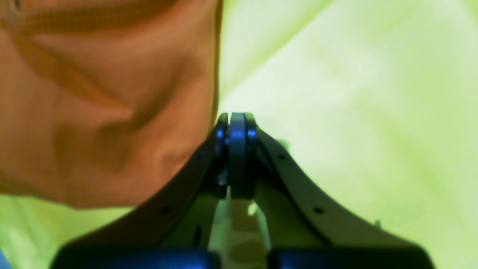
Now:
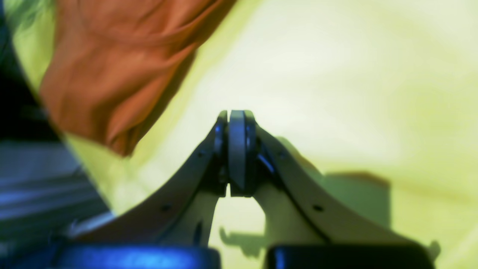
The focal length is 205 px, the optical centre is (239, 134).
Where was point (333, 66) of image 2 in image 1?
[351, 172]
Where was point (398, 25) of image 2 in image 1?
[426, 145]
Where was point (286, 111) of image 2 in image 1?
hidden
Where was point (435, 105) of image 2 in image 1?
[436, 236]
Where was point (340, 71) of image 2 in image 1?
[358, 180]
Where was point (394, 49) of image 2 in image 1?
[416, 170]
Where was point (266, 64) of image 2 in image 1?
hidden
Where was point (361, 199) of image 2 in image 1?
out of view
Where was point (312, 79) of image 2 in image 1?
[326, 182]
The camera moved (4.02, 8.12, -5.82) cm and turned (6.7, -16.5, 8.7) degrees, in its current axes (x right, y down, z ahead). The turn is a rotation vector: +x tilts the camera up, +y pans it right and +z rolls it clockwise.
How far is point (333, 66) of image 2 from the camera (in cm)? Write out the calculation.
Same point in image 1: (351, 172)
Lens distortion: small
Without the rotation = (351, 172) rotated by (-6.7, 16.5, -8.7) degrees = (459, 183)
Parallax in x = 459 - 333 = 126 px
Pixels from centre = 459 - 239 = 220 px
Depth = (focal length · move right - pixels from centre · move ahead) / parallax = (205 · 4.02 - 220 · (-5.82)) / 126 = (824.1 - (-1280.4)) / 126 = 2104.5 / 126 = 16.7 cm
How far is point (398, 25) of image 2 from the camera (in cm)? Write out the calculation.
Same point in image 1: (426, 145)
Lens distortion: small
Without the rotation = (426, 145) rotated by (-6.7, 16.5, -8.7) degrees = (582, 132)
Parallax in x = 582 - 398 = 184 px
Pixels from centre = 582 - 239 = 343 px
Depth = (focal length · move right - pixels from centre · move ahead) / parallax = (205 · 4.02 - 343 · (-5.82)) / 184 = (824.1 - (-1996.26)) / 184 = 2820.36 / 184 = 15.3 cm
